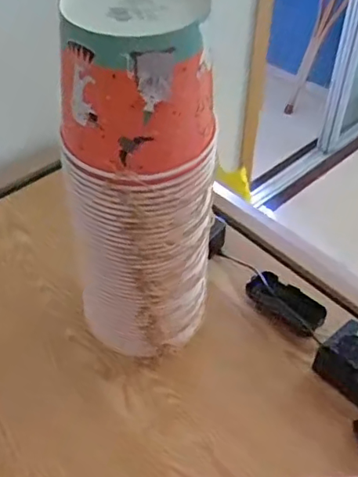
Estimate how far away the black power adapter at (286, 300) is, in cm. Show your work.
Opposite edges: (249, 280), (321, 326)
True size ≈ 11.2 cm
Apparent size = √((321 - 249)² + (326 - 280)²) = 85 px
Focal length ≈ 560 px
Depth = focal length × true size / apparent size = 560 × 11.2 / 85 = 73.8 cm
